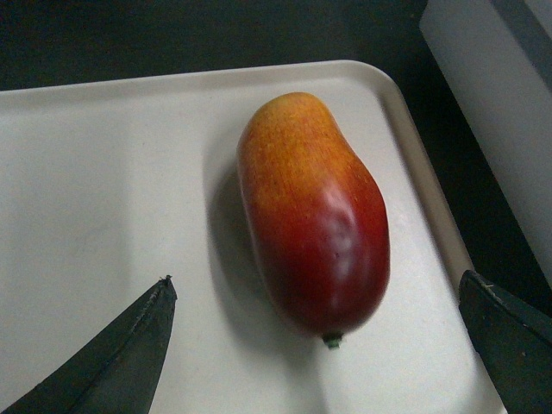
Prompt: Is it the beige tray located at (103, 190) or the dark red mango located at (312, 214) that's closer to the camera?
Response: dark red mango

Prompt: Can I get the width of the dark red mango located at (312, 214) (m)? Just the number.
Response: 0.054

